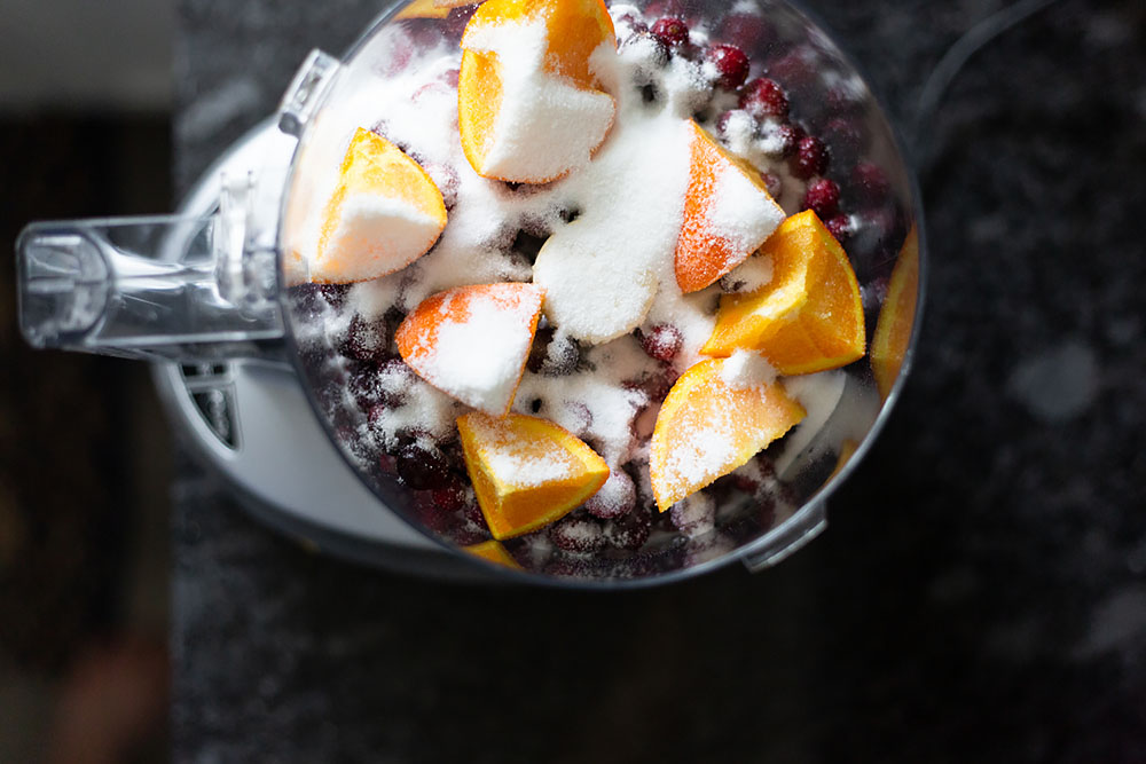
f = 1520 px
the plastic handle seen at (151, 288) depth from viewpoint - 46 cm
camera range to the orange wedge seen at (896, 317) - 45 cm
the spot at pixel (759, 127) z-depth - 43 cm
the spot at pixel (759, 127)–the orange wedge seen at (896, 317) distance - 7 cm
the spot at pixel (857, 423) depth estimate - 45 cm
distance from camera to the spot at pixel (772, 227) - 41 cm
